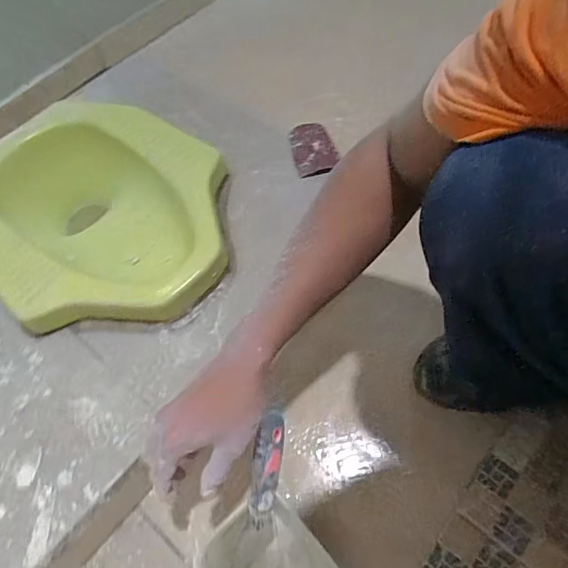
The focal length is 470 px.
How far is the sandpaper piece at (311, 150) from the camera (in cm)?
76.7
